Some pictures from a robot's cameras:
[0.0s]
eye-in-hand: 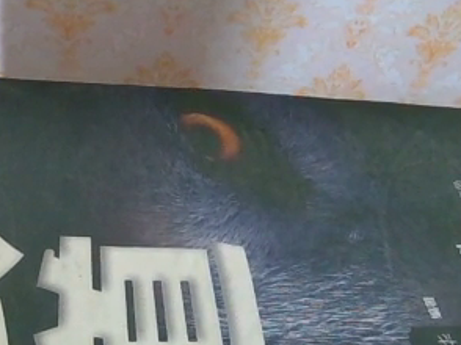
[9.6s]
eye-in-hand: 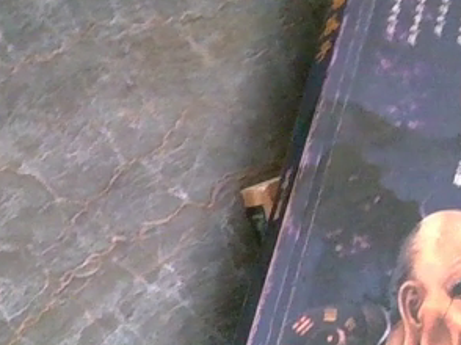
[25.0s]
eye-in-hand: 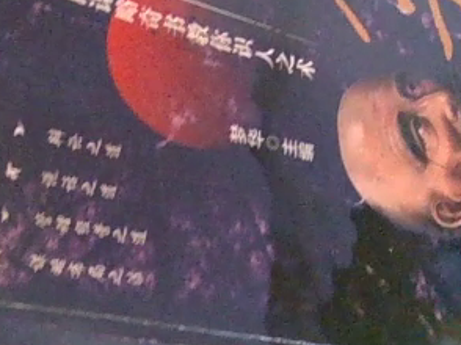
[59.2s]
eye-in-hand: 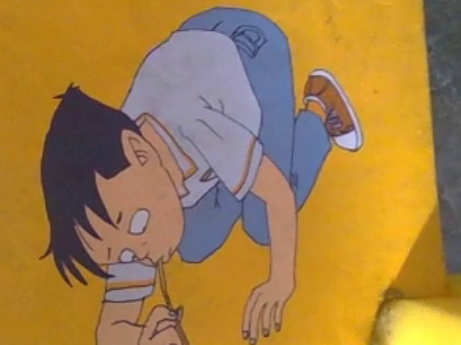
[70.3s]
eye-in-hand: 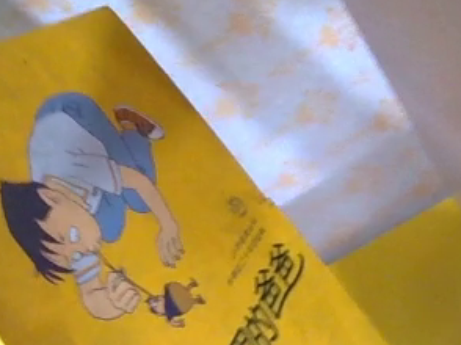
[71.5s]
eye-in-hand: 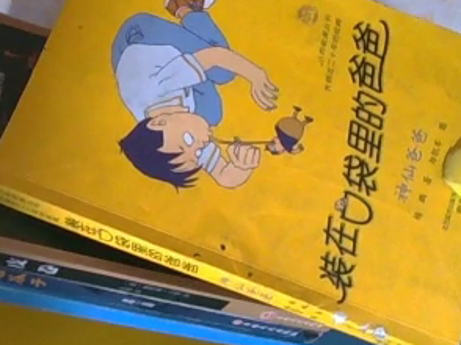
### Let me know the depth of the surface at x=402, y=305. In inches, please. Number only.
10.4

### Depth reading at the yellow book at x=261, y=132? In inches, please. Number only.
10.5

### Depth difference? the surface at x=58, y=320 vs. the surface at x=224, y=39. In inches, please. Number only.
5.2

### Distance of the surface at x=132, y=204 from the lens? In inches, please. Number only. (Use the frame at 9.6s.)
7.1

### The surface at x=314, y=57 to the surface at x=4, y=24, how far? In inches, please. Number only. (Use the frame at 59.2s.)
3.1

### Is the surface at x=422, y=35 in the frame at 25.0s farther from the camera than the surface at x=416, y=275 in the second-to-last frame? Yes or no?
no

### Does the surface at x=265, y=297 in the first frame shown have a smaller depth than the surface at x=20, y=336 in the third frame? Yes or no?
no

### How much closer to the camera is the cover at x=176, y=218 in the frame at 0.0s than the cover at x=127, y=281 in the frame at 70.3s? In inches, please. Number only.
2.1

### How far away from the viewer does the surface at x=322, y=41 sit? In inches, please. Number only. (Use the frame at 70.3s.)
24.5

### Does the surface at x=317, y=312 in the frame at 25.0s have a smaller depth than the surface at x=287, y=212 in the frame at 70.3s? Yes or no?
yes

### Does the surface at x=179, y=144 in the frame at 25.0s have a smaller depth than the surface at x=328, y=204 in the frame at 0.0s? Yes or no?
yes

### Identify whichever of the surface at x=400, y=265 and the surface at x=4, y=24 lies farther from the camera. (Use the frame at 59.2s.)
surface at x=400, y=265

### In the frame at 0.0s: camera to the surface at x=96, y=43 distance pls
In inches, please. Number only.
17.1

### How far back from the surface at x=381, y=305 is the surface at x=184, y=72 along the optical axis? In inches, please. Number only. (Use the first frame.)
13.1

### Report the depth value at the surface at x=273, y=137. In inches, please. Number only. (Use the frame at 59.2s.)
5.7

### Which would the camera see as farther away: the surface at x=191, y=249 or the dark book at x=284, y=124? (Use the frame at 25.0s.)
dark book at x=284, y=124

